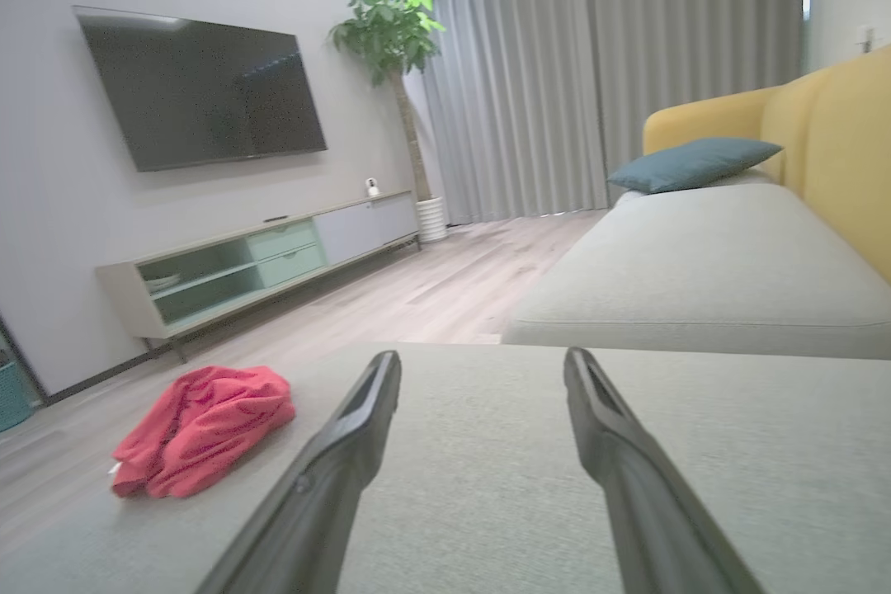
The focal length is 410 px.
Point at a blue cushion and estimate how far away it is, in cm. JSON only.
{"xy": [683, 167], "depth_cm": 144.9}
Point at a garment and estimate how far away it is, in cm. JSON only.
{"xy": [224, 405], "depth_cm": 35.6}
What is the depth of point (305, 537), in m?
0.062
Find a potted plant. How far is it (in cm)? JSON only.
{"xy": [386, 34], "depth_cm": 296.5}
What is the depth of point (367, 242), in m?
2.832
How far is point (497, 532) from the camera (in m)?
0.240
